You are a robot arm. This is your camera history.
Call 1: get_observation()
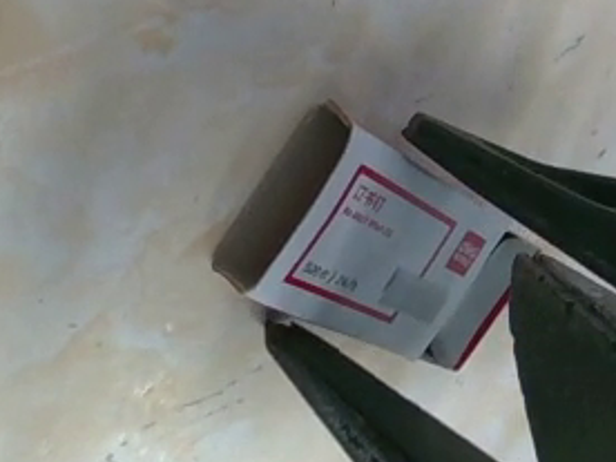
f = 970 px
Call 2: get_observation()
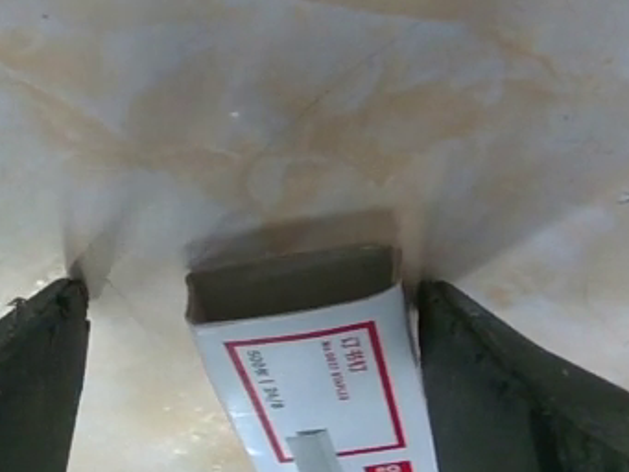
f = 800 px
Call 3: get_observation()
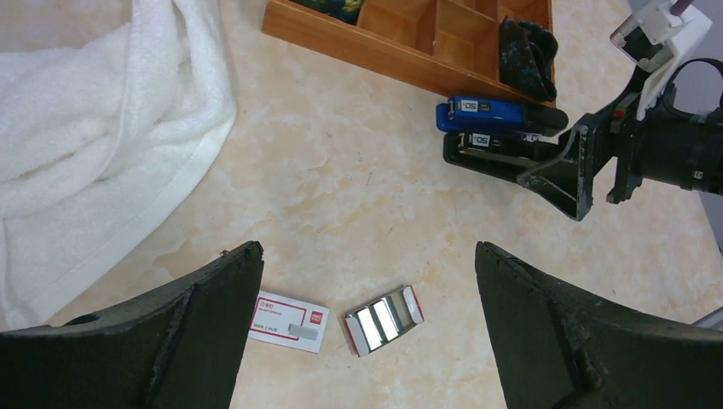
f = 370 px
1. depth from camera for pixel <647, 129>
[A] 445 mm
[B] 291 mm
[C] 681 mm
B
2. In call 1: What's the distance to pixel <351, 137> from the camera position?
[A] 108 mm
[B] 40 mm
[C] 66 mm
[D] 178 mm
D
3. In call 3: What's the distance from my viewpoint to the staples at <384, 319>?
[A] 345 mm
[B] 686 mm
A
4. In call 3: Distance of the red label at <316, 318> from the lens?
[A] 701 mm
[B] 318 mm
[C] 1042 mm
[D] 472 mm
B
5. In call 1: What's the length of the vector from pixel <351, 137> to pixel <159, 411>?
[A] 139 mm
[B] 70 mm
B
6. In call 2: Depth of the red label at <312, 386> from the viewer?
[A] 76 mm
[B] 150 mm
B
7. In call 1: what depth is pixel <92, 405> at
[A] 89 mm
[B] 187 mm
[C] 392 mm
B
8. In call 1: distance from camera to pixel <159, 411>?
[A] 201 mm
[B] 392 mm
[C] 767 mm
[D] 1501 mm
A
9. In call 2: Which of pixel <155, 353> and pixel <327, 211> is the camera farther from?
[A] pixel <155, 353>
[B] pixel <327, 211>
A
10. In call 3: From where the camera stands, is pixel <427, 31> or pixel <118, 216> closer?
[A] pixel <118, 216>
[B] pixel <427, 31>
A
